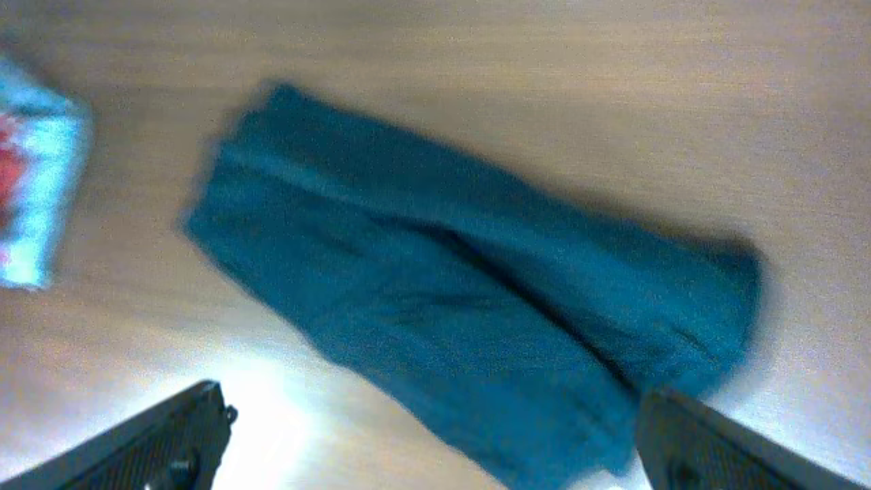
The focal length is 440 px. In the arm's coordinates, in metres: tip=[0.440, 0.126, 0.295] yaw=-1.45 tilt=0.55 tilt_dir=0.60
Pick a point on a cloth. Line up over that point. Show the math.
Cloth: pixel (504, 304)
Where the gripper would land: (524, 304)
Gap right in the image ≈ -0.016 m
Gap up in the image ≈ 0.000 m
Image right, in the arm's axes = (cos(yaw), sin(yaw)) = (cos(-1.45), sin(-1.45)) = (0.121, -0.993)
Image up, in the arm's axes = (-sin(yaw), cos(yaw)) = (0.993, 0.121)
Move = gap right × image right + gap up × image up = -0.016 × (0.121, -0.993) + 0.000 × (0.993, 0.121) = (-0.002, 0.016) m
Goal = tip + move = (0.440, 0.126) + (-0.002, 0.016) = (0.438, 0.142) m
Distance to move = √((-0.002)² + 0.016²) = 0.016 m
Lined up already (within 0.02 m)? 0.016 < 0.02, so yes
